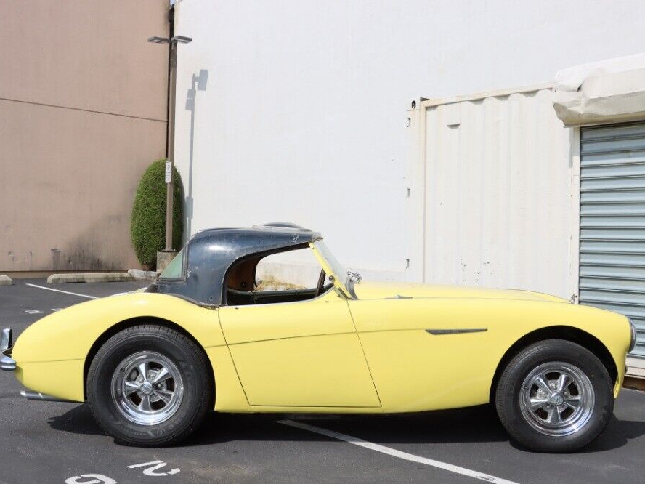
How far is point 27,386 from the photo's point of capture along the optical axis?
453 cm

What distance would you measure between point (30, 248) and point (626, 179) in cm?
1287

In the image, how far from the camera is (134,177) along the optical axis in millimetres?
17050

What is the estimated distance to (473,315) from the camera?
175 inches

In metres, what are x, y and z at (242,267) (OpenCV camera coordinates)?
(-0.57, 0.18, 5.14)

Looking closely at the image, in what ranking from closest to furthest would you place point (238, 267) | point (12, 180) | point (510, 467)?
point (510, 467) < point (238, 267) < point (12, 180)

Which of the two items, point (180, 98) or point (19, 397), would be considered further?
point (180, 98)

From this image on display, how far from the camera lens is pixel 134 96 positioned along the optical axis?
1696cm

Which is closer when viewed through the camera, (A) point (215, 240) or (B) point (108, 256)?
(A) point (215, 240)

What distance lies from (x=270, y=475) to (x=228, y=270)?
4.34 feet

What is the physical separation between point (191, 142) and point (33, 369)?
1245 centimetres

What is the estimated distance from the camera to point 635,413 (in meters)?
5.53

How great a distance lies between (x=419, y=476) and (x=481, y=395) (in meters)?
0.73

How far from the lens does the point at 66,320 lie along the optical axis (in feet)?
14.9

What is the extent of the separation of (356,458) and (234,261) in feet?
4.71

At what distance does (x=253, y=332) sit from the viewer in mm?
4424

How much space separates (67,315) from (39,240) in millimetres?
12051

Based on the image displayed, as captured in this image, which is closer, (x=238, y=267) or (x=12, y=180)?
(x=238, y=267)

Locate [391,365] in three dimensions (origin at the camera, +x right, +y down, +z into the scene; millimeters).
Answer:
(423, 755, 4389)

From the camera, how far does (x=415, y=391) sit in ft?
14.4

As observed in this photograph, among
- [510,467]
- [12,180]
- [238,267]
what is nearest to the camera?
[510,467]

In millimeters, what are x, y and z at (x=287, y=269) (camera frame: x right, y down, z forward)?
(-607, 479, 12667)

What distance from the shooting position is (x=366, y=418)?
522 centimetres
